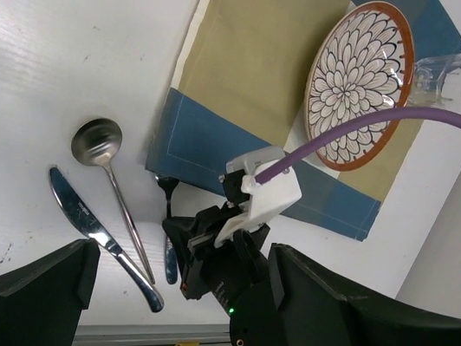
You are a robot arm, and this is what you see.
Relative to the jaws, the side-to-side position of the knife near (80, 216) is 10.9 centimeters left.
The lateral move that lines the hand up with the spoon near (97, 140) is 8.1 centimeters left.
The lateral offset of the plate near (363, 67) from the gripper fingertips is 23.0 centimeters right.
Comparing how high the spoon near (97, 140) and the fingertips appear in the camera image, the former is higher.
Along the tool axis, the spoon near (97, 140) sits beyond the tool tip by 15.6 centimeters.
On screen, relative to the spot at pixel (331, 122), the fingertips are lower.
